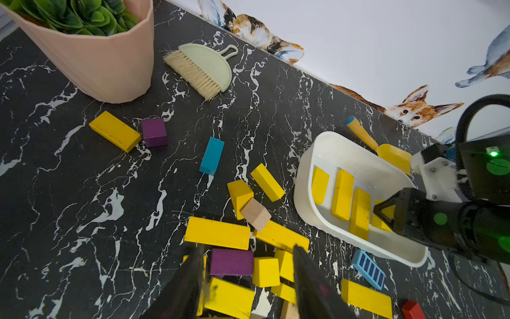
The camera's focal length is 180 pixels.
**Find the left/right offset of the terracotta pot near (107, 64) relative to the tips of the gripper.
1: right: 16.3 cm
2: left: 16.3 cm**
2

**Find the left/right offset of the short yellow block near (208, 231) relative to the tips of the gripper.
1: right: 5.7 cm
2: left: 5.7 cm**
2

**how far do I still have to push forward to be even with the short yellow block near (208, 231)
1: 24.1 cm
2: 52.3 cm
3: 11.1 cm**
3

**Do the fingers need to come up or go down in the wrist cam's view to aim at the terracotta pot?
1: up
2: down**
1

**depth from camera for the terracotta pot
1: 20.4 cm
2: 12.5 cm
3: 33.3 cm**
1

